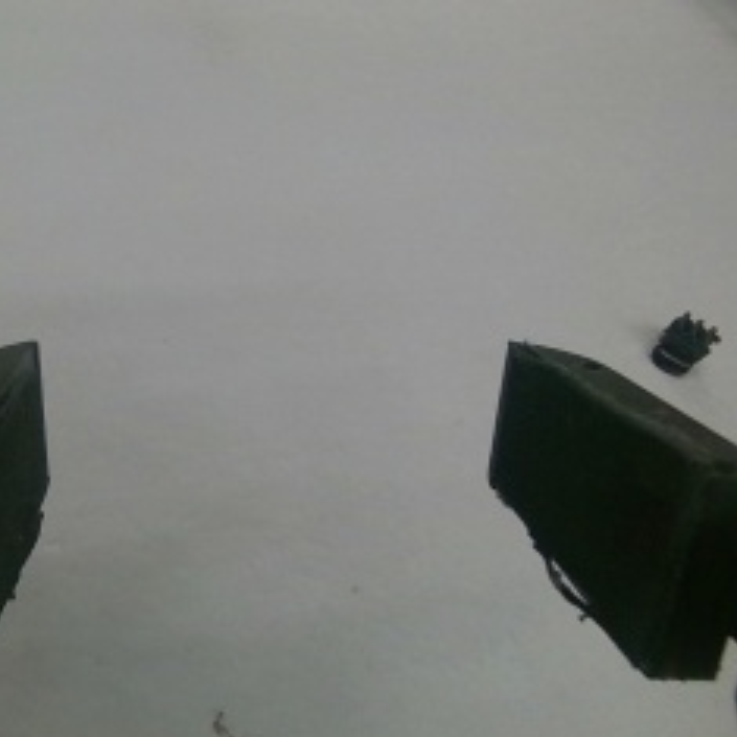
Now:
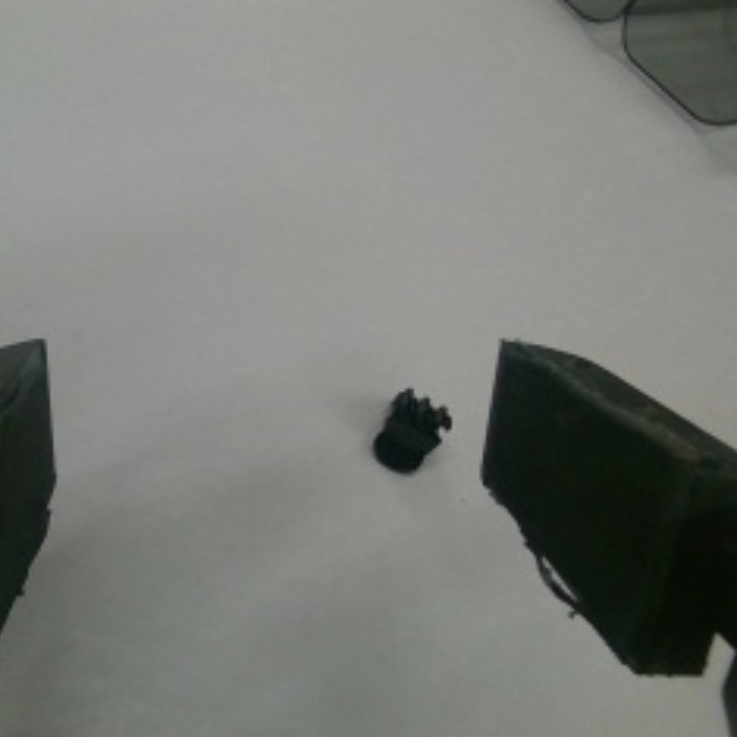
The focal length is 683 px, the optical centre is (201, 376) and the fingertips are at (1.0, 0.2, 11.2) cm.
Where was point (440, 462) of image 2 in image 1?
[704, 373]
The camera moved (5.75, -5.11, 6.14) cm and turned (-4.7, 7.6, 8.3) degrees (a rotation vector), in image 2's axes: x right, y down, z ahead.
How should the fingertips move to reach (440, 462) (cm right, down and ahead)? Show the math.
Same point in image 1: (704, 373)
Lens distortion: small
Without the rotation = (704, 373) rotated by (4.7, -7.6, -8.3) degrees = (570, 258)
Parallax in y = 258 - 462 = -204 px
Pixels from centre = 258 - 376 = -118 px
Depth = (focal length · move down - pixels from centre · move ahead) / parallax = (683 · (-5.11) - (-118) · 6.14) / (-204) = (-3490.13 - (-724.52)) / (-204) = -2765.61 / (-204) = 13.6 cm
Right of the camera = (x - centre x) · depth / focal length = (440 - 201) · 13.6 / 683 = 4.8 cm
Down from the camera = (y - centre y) · depth / focal length = (462 - 376) · 13.6 / 683 = 1.7 cm
Offset = (right, down, depth) - fingertips = (4.8, 1.7, 13.6) - (1.0, 0.2, 11.2) = (3.8, 1.5, 2.4) cm
Between the fingers? no
